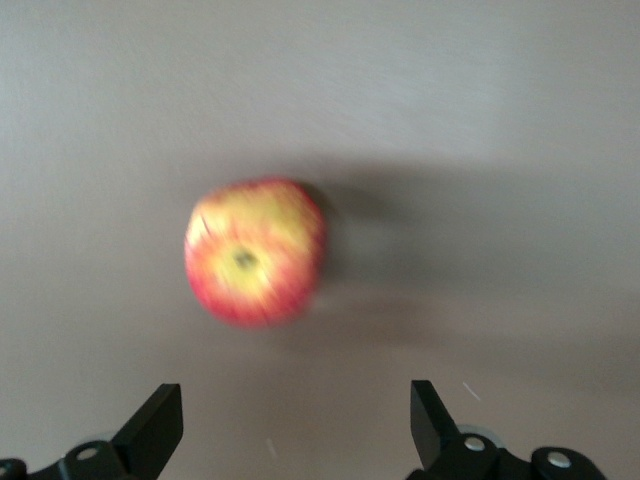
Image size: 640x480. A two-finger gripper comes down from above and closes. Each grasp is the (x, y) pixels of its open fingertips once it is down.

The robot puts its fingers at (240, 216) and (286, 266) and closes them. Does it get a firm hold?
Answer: No

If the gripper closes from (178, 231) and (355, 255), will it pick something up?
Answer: Yes

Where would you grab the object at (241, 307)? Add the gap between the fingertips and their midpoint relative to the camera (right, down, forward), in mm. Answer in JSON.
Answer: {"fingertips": [[201, 177], [323, 303]], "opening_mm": 86, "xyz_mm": [-29, -1, 191]}

